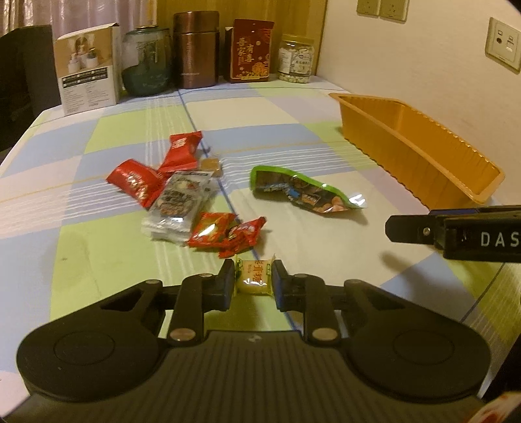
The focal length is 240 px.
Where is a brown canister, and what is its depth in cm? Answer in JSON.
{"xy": [195, 49], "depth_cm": 45.3}
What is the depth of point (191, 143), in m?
0.277
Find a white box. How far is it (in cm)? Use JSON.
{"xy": [88, 83], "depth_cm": 37.1}
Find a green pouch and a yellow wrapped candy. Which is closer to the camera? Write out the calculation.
Green pouch: pixel (303, 190), depth ≈ 21.7 cm
Yellow wrapped candy: pixel (254, 280), depth ≈ 15.4 cm
Compare the depths: 15.4 < 21.7
Answer: yellow wrapped candy
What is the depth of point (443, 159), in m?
0.329
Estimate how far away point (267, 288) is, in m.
0.154
